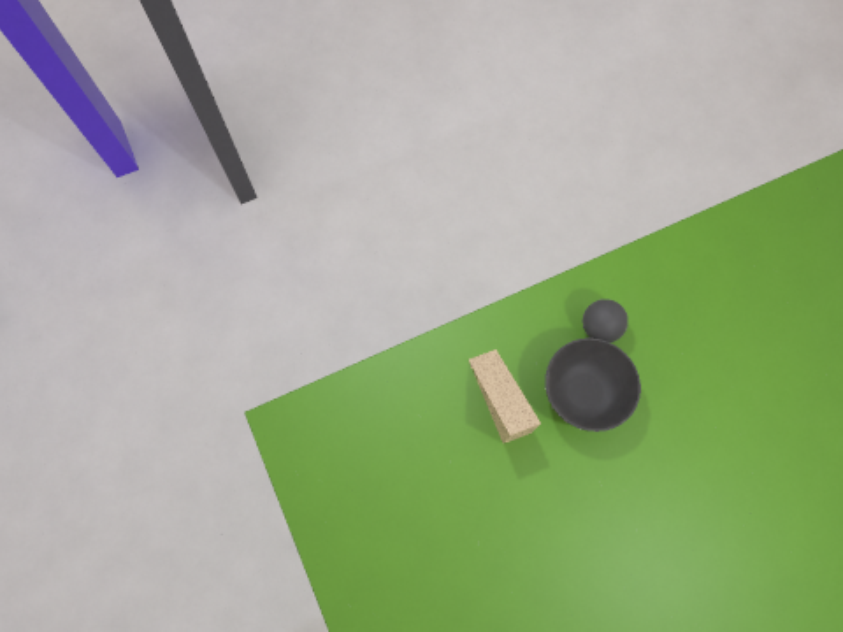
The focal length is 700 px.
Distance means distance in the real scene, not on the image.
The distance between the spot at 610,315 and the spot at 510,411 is 8.2 inches.
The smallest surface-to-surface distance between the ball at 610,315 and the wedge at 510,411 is 5.2 inches.
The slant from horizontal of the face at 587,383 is 1 deg.
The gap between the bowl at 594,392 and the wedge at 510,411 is 1.2 inches.
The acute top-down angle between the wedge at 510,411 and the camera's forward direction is 22 deg.
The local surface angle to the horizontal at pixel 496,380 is 30 deg.
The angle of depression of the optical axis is 71 deg.
